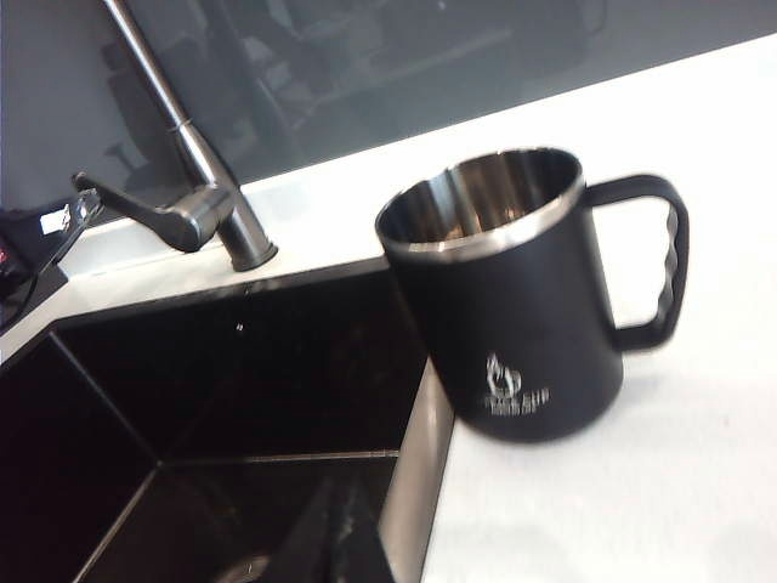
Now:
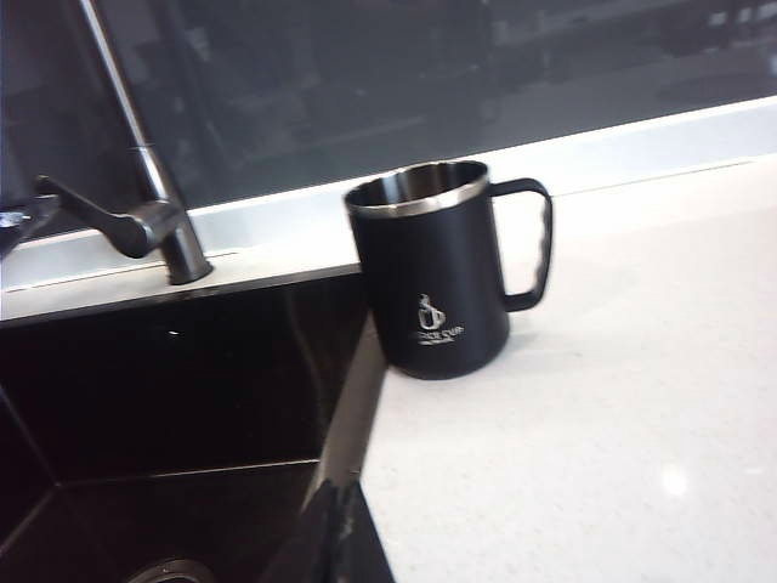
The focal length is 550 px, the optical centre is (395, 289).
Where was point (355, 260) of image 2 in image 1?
hidden
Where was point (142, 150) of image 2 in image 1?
[181, 129]
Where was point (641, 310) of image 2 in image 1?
out of view
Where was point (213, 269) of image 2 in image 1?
[277, 250]
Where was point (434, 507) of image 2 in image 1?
out of view
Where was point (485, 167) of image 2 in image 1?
[577, 163]
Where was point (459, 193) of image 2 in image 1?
[539, 219]
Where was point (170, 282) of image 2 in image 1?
[234, 269]
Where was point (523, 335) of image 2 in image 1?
[645, 379]
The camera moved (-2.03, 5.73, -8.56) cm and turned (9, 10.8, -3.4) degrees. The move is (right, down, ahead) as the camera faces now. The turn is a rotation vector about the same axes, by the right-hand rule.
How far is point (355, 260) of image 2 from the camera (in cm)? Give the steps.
In image 1: hidden, so can't triangulate
Depth ≈ 53.3 cm
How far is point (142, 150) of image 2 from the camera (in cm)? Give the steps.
In image 1: (181, 129)
Lens distortion: small
Corrected for the turn = (181, 129) rotated by (-9, -10.8, 3.4) degrees = (70, 193)
Parallax in x = 70 - 142 = -72 px
Pixels from centre = 70 - 395 = -325 px
Depth = (focal length * move right - pixels from centre * move ahead) / parallax = (550 * (-2.03) - (-325) * (-8.56)) / (-72) = (-1116.5 - 2782) / (-72) = -3898.5 / (-72) = 54.1 cm
